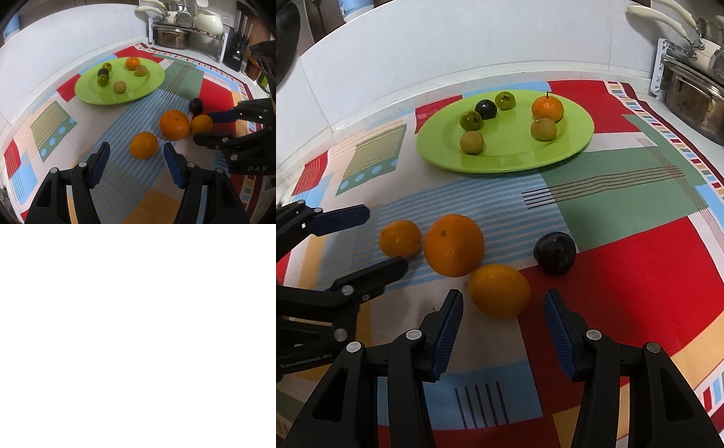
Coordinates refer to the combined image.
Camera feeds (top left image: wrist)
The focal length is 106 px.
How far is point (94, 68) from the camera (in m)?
0.28
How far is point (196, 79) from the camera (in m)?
0.24
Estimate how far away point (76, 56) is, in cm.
25.9
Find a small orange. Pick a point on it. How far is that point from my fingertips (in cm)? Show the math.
Where the fingertips would meet: pixel (136, 144), depth ≈ 13.1 cm
Small orange: pixel (143, 145), depth ≈ 11.6 cm
Ahead = object depth - fingertip depth = 11.6 - 13.1 = -1.5 cm
Right of the fingertips ≈ 0.8 cm
Down from the fingertips ≈ -0.3 cm
Total distance = √(ahead² + right² + down²) = √((-1.5)² + 0.8² + (-0.3)²) = 1.7 cm
